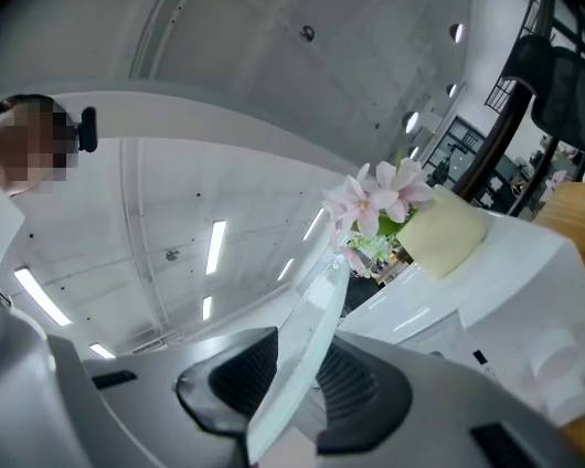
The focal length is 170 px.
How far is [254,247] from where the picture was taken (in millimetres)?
3892

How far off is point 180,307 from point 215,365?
449.6 centimetres

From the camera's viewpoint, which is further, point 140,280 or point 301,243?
point 301,243

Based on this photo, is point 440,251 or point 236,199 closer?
point 440,251

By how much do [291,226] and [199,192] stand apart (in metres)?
2.616

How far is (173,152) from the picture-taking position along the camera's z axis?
1.670 meters

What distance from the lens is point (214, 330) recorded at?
12.995 ft

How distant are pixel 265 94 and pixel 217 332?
5.148 m

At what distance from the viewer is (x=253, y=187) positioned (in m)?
2.845

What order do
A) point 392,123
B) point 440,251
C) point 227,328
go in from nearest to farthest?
point 440,251, point 392,123, point 227,328

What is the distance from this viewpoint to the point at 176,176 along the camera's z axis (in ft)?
6.128

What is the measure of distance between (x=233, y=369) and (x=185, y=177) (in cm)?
249.7

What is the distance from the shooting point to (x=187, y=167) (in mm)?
1902

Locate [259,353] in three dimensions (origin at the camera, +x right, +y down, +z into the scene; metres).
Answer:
(-0.019, 0.066, 0.079)

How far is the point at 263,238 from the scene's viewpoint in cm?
391.9

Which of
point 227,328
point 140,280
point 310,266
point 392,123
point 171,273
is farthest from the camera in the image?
point 310,266

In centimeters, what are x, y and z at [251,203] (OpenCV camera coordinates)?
(-75.8, -56.3, 302.3)

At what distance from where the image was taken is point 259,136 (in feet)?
3.606

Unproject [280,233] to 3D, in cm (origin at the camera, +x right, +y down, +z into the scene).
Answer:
(-30.0, -1.7, 433.0)

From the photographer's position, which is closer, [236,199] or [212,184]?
[212,184]

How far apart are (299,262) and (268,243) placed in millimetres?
1795

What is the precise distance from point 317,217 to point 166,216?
138.62 inches

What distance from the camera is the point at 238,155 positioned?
227.3cm
